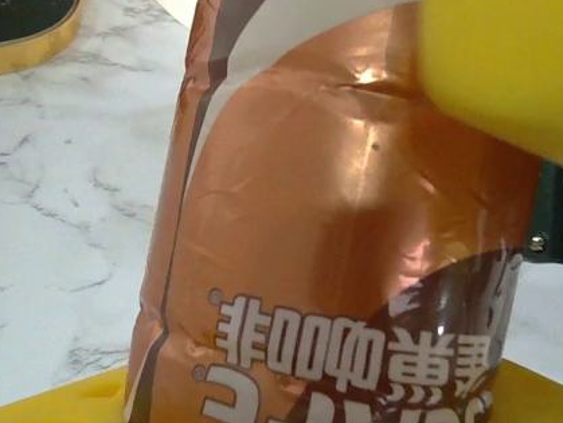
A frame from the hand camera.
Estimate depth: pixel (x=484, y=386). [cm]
6.1
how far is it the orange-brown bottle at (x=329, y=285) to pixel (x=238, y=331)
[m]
0.012
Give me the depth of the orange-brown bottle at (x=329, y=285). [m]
0.057
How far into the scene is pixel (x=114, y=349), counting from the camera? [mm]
249
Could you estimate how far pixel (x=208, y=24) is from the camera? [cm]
6.9
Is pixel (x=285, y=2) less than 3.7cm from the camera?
No.
